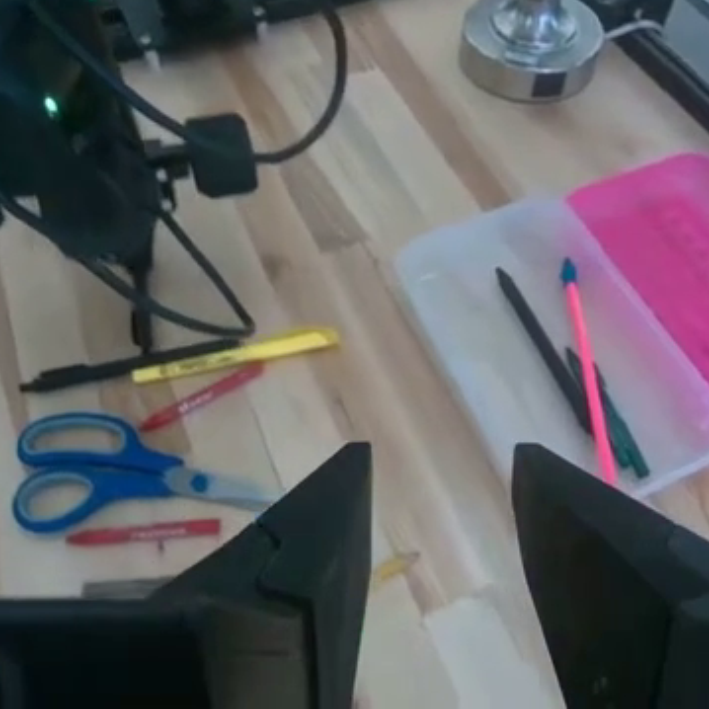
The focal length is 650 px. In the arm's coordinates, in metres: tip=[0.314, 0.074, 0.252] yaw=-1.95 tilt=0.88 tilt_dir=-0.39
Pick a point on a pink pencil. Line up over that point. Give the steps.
Pink pencil: at (567, 265)
Going straight down, the gripper lands at: (393, 643)
Gap right in the image: about 0.125 m
Gap up in the image: about 0.250 m
Image right, in the arm's axes = (cos(yaw), sin(yaw)) = (cos(-1.95), sin(-1.95)) = (-0.370, -0.929)
Image up, in the arm's axes = (-sin(yaw), cos(yaw)) = (0.929, -0.370)
Move = gap right * image right + gap up * image up = 0.125 * (-0.370, -0.929) + 0.250 * (0.929, -0.370) = (0.186, -0.209) m
New position = tip + move = (0.314, 0.074) + (0.186, -0.209) = (0.500, -0.135) m
Distance to move = sqrt(0.186^2 + (-0.209)^2) = 0.280 m
Lined up already (within 0.02 m)? 0.280 >= 0.02, so no
